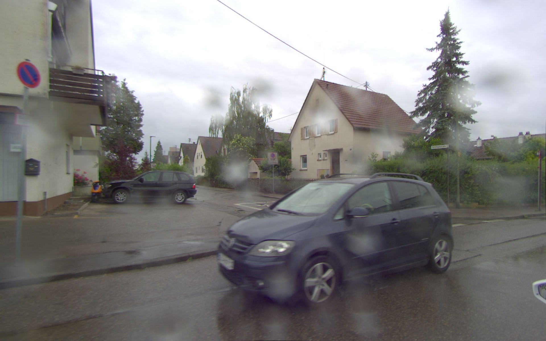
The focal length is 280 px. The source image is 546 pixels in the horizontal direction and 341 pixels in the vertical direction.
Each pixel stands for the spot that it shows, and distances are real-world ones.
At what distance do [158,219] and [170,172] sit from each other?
7966 millimetres

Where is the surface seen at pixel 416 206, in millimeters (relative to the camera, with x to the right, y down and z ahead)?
(2281, 524, 4510)

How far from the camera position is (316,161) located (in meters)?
25.6

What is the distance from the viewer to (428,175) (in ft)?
46.5

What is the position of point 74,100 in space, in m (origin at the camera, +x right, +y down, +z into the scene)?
(-6.47, -2.24, 9.04)

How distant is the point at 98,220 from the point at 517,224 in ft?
44.5

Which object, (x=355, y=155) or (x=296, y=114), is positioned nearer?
(x=355, y=155)

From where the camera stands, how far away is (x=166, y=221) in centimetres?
839

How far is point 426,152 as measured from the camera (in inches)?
653

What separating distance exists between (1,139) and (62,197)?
5.74m

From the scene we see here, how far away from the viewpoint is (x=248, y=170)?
31859mm

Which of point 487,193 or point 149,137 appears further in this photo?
point 149,137

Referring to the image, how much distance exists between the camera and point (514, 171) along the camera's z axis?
1620 cm

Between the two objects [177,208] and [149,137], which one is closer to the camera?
[177,208]

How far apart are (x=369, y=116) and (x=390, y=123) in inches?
92.2

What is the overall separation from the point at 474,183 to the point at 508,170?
115 inches

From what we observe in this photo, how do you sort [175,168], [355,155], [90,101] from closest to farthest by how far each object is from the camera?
[90,101] < [175,168] < [355,155]

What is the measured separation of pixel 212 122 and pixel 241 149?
6045 mm

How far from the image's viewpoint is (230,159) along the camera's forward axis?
31.6 m

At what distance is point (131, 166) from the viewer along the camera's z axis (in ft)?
57.8

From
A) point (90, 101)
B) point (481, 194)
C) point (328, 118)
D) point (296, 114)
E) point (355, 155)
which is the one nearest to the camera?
point (90, 101)

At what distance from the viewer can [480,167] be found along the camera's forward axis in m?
14.4

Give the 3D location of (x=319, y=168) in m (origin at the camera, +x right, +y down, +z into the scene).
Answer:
(4.00, -0.33, 25.10)
